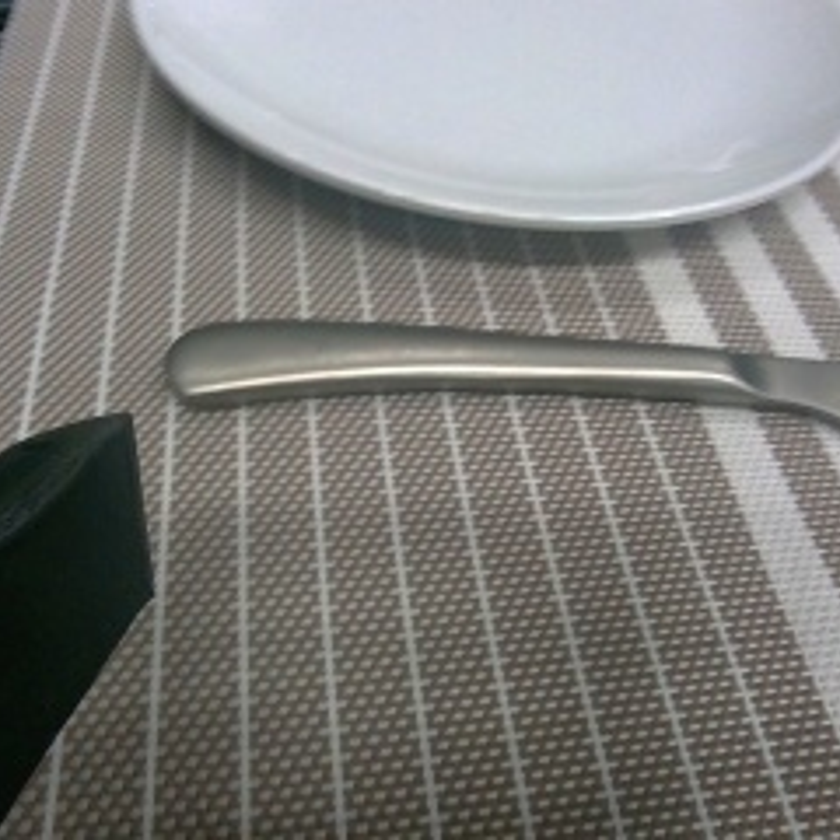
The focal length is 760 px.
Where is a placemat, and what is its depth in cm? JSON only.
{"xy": [523, 621], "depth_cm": 12.3}
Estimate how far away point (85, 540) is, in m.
0.074
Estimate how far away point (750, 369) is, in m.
0.159
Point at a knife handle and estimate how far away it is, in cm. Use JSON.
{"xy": [260, 358], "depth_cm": 14.7}
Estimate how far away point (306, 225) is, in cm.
17.4
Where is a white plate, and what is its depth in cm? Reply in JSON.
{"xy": [579, 113], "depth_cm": 20.7}
